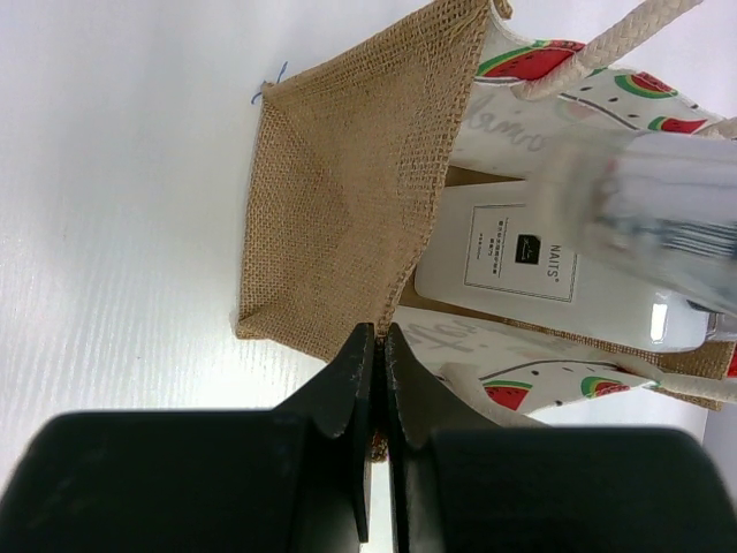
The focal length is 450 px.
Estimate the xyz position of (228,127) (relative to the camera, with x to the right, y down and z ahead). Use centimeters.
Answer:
(-7.7, -7.9, 23.5)

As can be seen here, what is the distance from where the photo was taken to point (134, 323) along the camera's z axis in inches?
8.70

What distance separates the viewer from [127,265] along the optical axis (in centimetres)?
21.7

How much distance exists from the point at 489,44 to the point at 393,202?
0.053 meters

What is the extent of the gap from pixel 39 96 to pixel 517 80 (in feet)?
0.651

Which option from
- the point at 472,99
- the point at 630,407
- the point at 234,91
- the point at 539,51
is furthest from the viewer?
the point at 630,407

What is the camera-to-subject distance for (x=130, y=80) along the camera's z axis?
20.9 cm

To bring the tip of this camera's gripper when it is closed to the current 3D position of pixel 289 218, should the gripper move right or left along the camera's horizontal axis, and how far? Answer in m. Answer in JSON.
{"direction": "left", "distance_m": 0.045}

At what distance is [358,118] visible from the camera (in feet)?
0.548

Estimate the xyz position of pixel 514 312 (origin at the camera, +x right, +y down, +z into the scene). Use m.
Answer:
(0.071, 0.018, 0.228)

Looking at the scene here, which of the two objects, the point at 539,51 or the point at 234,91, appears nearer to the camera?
the point at 539,51

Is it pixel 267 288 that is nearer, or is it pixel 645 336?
pixel 645 336

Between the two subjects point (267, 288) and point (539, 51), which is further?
point (267, 288)

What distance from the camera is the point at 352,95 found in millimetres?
166

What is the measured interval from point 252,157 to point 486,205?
0.432ft

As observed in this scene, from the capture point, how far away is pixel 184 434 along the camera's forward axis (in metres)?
0.032

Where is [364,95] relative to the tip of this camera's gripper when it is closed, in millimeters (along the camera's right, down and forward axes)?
(-4, -84, 11)

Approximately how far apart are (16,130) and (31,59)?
0.031 m

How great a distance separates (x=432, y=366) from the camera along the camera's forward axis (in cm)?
18.2

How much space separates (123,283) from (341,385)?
171mm

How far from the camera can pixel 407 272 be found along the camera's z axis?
12.5 cm

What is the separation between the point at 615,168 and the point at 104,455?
0.196 meters

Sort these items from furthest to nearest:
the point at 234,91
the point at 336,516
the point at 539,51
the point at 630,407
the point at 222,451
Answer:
the point at 630,407
the point at 234,91
the point at 539,51
the point at 336,516
the point at 222,451

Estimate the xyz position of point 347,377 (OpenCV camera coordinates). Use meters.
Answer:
(-0.006, 0.022, 0.097)

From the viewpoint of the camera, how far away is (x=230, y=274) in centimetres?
24.4

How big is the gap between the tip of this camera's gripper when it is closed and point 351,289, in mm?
25

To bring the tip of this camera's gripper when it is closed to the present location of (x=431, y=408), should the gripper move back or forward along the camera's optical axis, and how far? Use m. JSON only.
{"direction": "back", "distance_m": 0.069}
